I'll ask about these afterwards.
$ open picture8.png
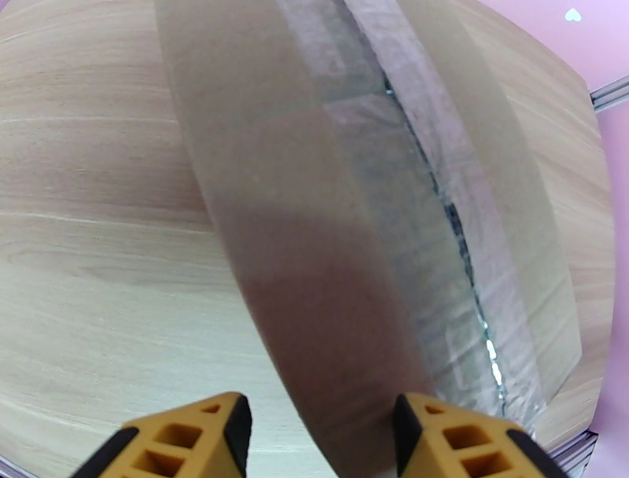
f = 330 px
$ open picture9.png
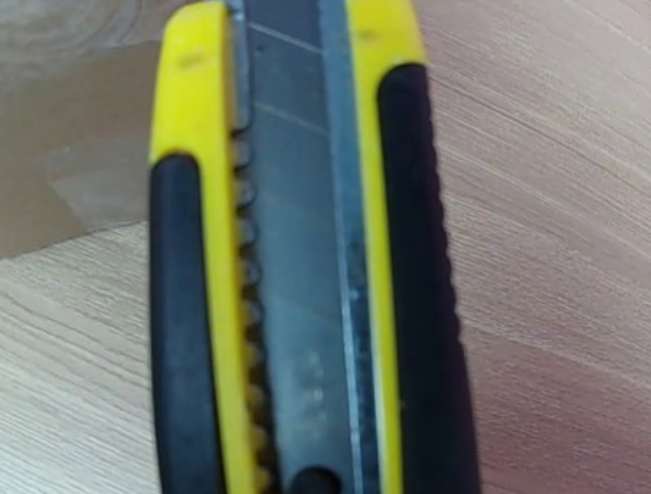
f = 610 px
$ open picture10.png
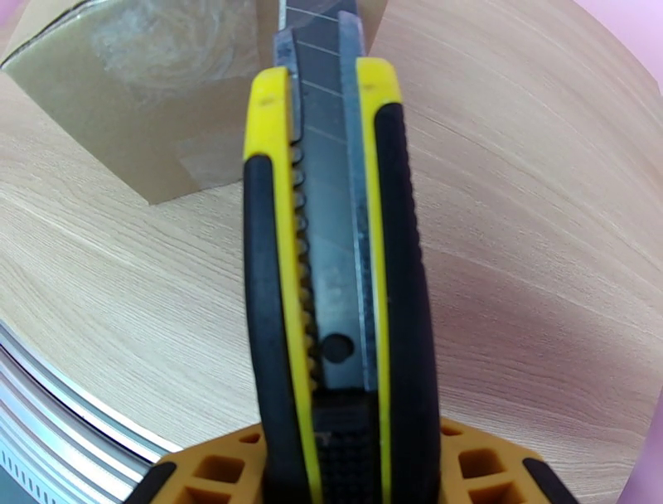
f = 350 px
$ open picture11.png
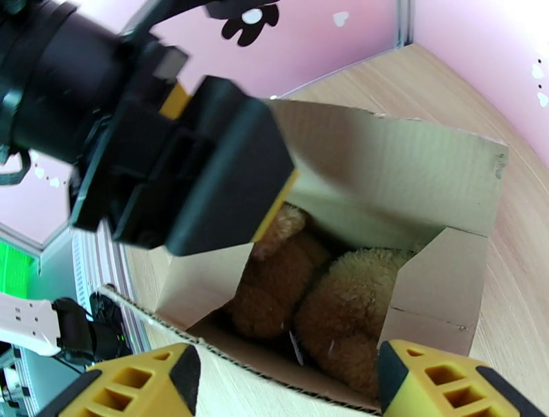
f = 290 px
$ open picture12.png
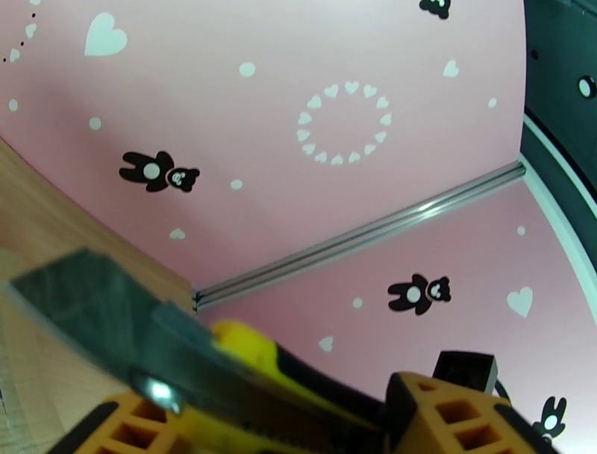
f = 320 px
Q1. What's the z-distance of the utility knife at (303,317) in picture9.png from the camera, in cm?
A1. 6.2

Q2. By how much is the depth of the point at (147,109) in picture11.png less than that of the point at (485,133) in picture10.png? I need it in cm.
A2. 18.0

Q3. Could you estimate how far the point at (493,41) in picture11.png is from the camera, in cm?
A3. 30.0

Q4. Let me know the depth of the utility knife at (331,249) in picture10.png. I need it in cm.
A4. 6.2

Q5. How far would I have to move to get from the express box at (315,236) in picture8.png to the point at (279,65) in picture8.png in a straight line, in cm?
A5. 5.8

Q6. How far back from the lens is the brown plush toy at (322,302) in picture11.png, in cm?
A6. 23.7

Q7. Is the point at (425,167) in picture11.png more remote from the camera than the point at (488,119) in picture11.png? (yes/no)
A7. No

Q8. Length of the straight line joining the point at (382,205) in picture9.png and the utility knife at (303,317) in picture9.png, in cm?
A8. 1.4

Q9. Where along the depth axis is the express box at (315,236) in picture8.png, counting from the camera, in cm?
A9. 9.6

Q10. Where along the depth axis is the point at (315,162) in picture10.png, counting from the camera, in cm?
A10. 6.3

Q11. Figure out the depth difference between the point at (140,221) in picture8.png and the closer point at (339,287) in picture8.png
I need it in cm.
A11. 12.8

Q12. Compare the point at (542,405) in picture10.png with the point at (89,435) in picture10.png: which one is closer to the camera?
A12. point at (89,435) in picture10.png

